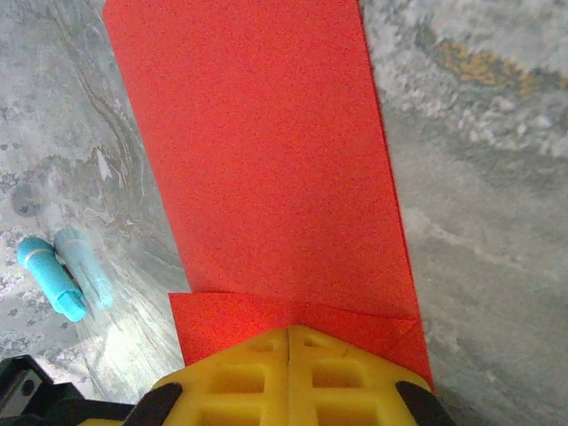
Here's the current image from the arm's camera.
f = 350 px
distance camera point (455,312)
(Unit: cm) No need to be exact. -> 6 centimetres.
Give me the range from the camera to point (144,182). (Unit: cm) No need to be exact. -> 15 centimetres.
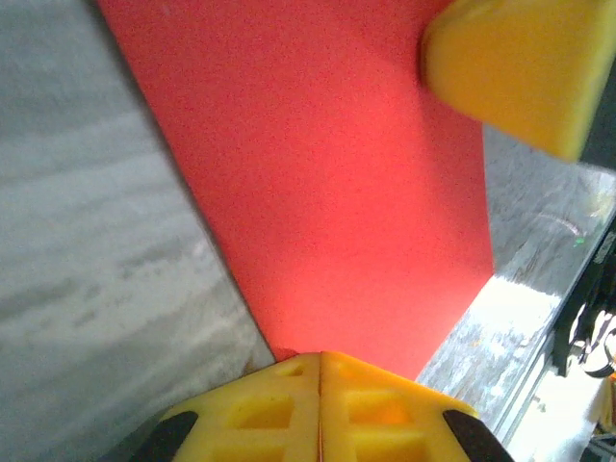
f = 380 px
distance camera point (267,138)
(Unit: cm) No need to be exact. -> 7 centimetres.
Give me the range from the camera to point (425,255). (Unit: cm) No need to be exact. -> 12 centimetres.
